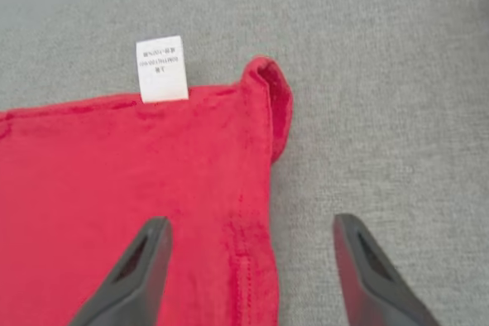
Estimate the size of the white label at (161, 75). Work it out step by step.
Physical size ~ 3.4 cm
Opposite edges: (157, 38), (165, 100)
Apparent size = sqrt((165 - 157)**2 + (100 - 38)**2) = 63 px
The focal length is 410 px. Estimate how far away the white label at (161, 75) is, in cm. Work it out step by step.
Depth = focal length * physical size / apparent size = 410 * 3.4 / 63 = 22.1 cm
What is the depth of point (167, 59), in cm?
22.3
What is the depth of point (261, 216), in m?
0.181
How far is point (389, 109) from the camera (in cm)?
19.8
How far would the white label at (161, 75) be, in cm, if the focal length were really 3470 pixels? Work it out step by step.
Depth = focal length * physical size / apparent size = 3470 * 3.4 / 63 = 187.3 cm
